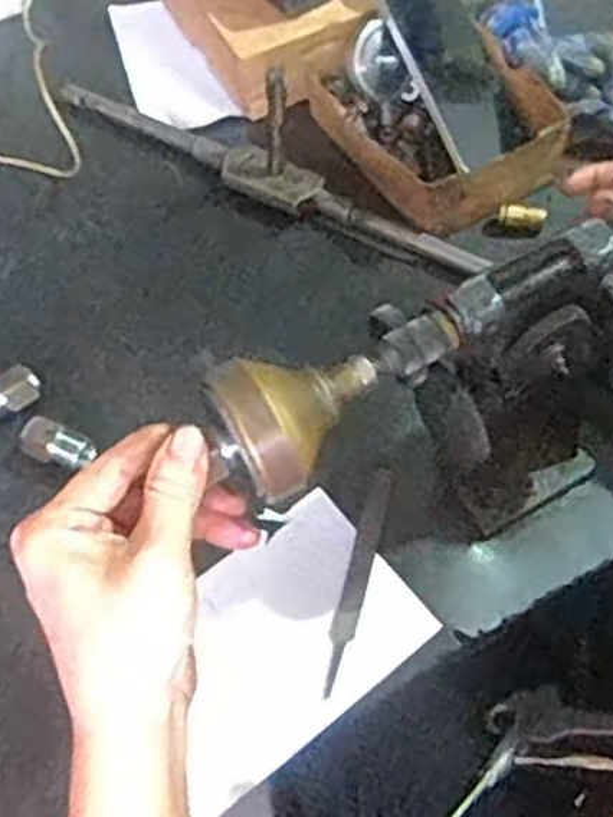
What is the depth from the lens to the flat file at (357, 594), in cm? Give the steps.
Edges: (385, 466), (326, 699)
True size across the line of sight ≈ 13.5 cm
Size in the image = √((385 - 326)² + (699 - 466)²) = 240 px
Focal length ≈ 940 px
Distance = focal length × true size / size in the image = 940 × 13.5 / 240 = 52.9 cm
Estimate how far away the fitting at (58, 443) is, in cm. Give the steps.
Edges: (21, 430), (92, 461)
True size across the line of sight ≈ 4.7 cm
Size in the image = √((92 - 21)² + (461 - 430)²) = 77 px
Distance = focal length × true size / size in the image = 940 × 4.7 / 77 = 57.4 cm
